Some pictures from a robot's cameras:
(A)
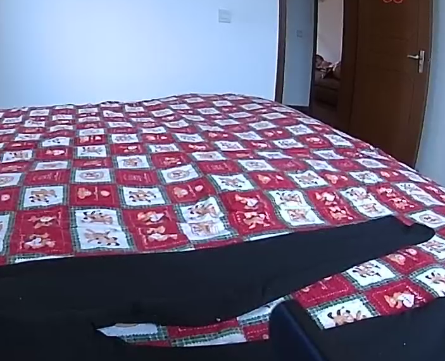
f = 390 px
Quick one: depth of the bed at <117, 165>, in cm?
About 89.3 centimeters.
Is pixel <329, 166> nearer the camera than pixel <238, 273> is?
No.
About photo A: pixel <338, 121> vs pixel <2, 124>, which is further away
Pixel <338, 121>.
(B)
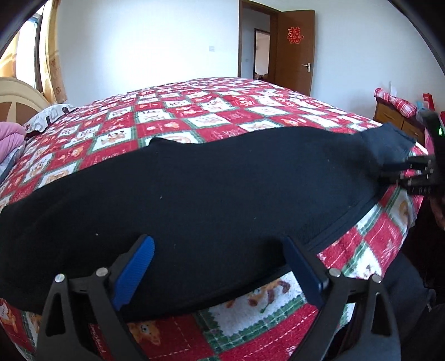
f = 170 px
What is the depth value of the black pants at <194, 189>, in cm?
About 15.0 centimeters.
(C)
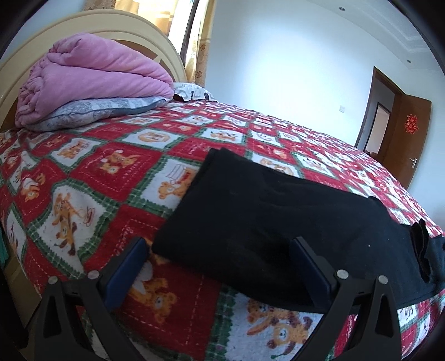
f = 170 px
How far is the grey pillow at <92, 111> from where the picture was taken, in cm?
About 27.4 centimeters.
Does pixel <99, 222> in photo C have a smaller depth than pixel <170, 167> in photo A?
Yes.
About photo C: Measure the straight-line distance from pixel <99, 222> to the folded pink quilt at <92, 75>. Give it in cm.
About 38.9 centimeters.
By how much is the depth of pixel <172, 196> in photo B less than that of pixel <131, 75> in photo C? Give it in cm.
23.6 centimeters.
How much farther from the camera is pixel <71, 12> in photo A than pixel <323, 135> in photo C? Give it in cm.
89.6 centimeters.
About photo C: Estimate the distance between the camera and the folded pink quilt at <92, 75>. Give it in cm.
About 25.4 centimeters.
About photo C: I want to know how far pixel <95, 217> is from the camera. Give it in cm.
About 11.8 centimeters.
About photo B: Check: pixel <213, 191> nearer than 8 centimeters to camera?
No.
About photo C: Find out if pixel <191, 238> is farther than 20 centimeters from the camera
No.
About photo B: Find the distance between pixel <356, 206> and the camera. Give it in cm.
About 14.8 centimeters.
